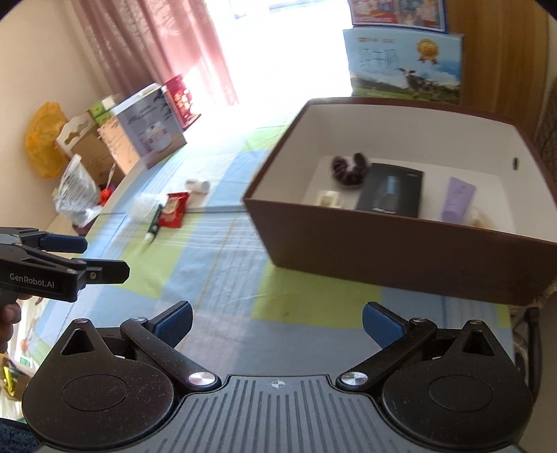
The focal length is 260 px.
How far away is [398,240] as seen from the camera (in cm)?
20.4

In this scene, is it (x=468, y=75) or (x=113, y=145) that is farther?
(x=113, y=145)

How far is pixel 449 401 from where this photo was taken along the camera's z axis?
0.136ft

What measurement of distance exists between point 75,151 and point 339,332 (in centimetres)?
148.5

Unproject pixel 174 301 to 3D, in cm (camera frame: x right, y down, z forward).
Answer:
(-14.0, 8.2, 33.1)

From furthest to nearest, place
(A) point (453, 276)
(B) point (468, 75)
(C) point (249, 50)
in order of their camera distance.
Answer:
(C) point (249, 50) > (B) point (468, 75) > (A) point (453, 276)

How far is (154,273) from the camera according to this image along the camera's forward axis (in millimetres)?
375

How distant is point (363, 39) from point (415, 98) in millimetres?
172

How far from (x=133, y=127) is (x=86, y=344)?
61.1 centimetres

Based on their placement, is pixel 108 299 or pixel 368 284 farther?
pixel 108 299

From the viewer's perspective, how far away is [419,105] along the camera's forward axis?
300mm

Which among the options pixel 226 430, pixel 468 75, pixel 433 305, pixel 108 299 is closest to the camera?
pixel 226 430

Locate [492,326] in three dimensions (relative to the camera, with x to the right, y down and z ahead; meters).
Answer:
(0.235, 0.093, 0.202)

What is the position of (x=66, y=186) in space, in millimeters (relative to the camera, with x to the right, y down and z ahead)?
(-1023, -266, 940)

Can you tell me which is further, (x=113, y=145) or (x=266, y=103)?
(x=113, y=145)

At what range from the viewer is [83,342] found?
0.07 meters

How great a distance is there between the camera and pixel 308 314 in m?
0.28

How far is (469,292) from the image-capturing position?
22.1 centimetres

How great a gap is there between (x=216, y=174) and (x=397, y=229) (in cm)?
39.5

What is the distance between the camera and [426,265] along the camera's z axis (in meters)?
0.21

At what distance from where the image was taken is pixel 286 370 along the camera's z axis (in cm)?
24.2

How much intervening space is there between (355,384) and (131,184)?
0.68 metres

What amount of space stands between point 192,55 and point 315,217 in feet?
5.38
